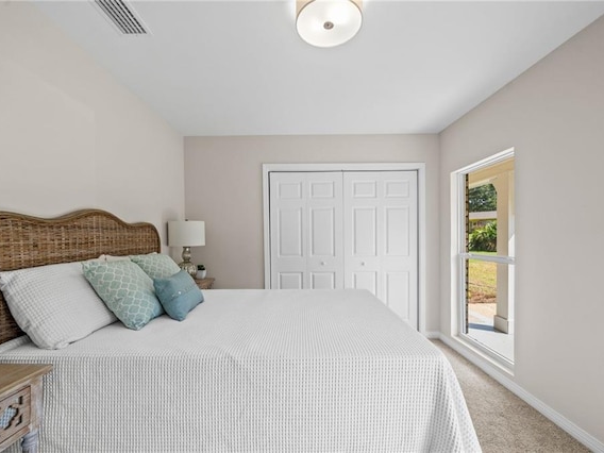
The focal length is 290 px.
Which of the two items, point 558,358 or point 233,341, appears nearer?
point 233,341

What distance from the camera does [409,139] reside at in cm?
359

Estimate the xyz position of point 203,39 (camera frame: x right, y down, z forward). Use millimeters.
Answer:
(-614, -1161, 1779)

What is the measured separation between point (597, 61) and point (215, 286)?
3758 millimetres

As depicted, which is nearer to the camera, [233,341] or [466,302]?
[233,341]

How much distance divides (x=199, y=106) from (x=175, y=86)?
14.9 inches

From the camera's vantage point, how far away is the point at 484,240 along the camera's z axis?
115 inches

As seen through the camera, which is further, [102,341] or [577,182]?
[577,182]

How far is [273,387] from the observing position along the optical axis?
1189 mm

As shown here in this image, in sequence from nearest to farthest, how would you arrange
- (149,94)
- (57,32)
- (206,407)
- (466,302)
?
(206,407), (57,32), (149,94), (466,302)

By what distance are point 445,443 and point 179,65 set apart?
2638 mm

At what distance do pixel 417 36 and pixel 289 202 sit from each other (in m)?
2.21

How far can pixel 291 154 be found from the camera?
3563 millimetres

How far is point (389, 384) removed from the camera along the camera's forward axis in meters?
1.19

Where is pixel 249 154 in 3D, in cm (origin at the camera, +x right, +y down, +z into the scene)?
(-66, -89, 356)

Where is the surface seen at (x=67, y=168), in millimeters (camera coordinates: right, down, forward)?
(-1439, -355, 1743)

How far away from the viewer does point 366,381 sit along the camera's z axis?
1195mm

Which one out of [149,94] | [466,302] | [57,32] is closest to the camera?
[57,32]

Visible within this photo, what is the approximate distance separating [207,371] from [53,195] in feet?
4.57

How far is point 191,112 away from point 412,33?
207 centimetres

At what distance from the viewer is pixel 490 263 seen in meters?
2.83

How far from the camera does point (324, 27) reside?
146 cm

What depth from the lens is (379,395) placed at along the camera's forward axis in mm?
1194
